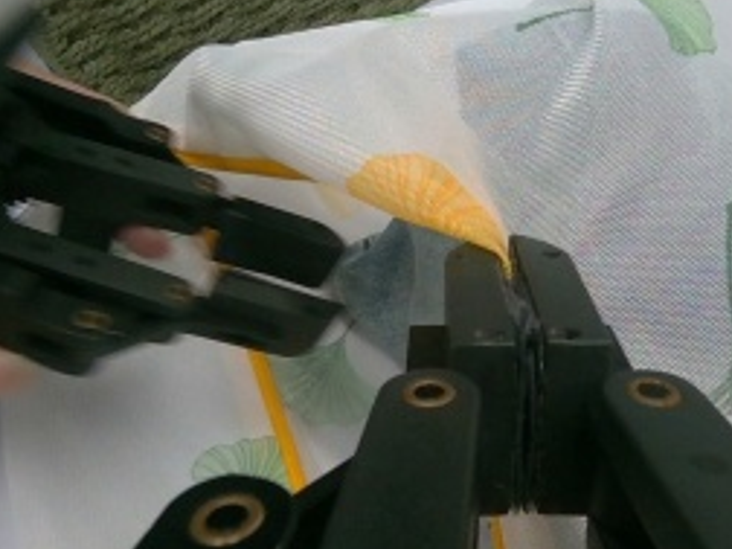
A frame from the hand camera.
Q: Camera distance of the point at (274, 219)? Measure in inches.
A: Roughly 7.8 in
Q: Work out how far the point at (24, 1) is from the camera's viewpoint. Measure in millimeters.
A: Roughly 129 mm
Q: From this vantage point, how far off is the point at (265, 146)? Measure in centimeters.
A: Roughly 19.3 cm
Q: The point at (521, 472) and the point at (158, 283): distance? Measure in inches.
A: Roughly 4.7 in
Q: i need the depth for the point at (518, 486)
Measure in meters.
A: Roughly 0.080 m
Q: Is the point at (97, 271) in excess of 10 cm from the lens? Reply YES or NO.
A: YES
